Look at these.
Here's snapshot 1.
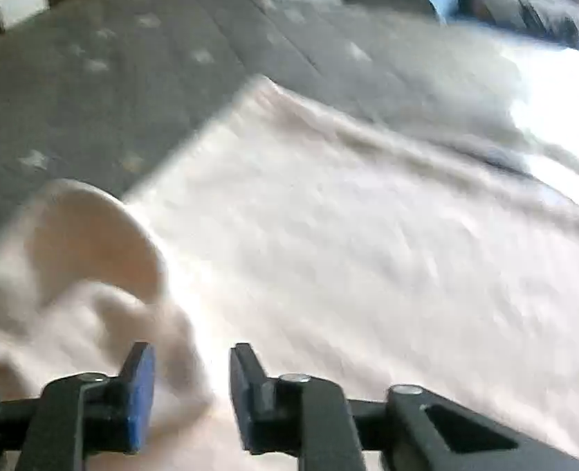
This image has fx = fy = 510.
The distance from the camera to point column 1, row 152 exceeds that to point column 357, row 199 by 2.2 inches.
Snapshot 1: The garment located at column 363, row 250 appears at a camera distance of 10.1 inches.
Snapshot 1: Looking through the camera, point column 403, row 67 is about 16.3 inches away.
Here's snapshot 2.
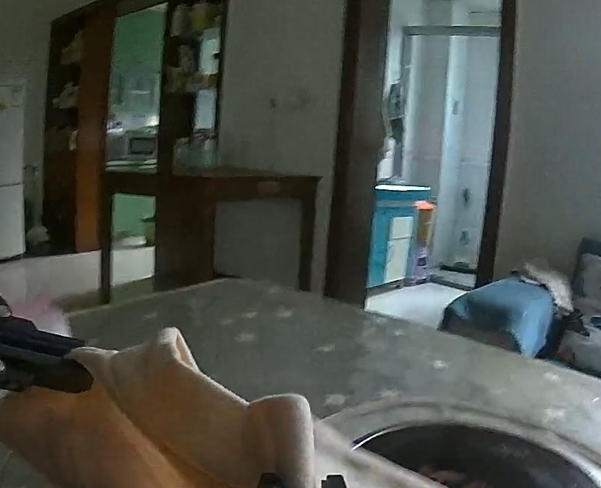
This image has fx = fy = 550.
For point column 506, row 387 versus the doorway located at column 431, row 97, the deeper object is the doorway located at column 431, row 97.
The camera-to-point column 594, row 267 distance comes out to 69.8 inches.
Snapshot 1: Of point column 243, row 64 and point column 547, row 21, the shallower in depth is point column 243, row 64.
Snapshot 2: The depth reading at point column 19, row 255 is 159.7 inches.
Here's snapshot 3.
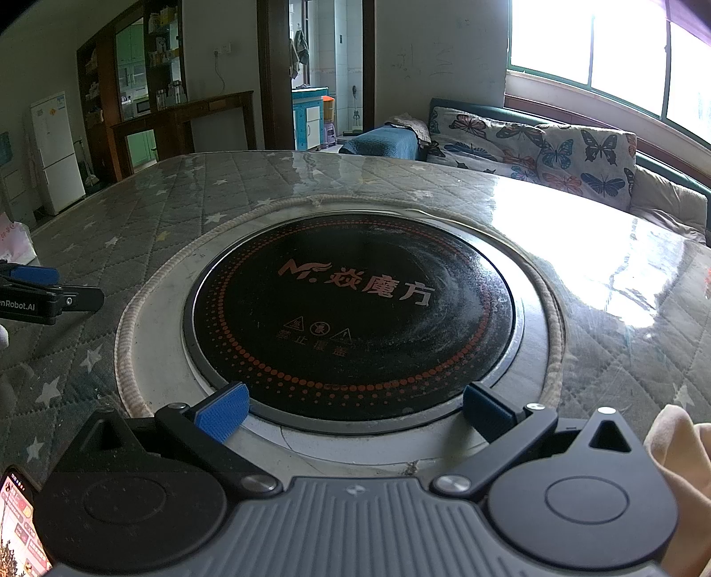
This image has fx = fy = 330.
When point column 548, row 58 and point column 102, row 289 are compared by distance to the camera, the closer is point column 102, row 289.
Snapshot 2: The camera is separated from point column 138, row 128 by 202.7 inches.
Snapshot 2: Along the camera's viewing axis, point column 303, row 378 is 22.9 inches out.
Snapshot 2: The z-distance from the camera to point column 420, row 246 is 160.7 inches.
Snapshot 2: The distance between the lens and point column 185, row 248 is 126.6 inches.
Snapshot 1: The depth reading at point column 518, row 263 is 9.7 inches.
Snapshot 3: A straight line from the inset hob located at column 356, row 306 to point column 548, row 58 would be 108.9 inches long.
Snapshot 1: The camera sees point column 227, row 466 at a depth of 6.8 inches.
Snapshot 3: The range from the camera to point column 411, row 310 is 8.2 inches.
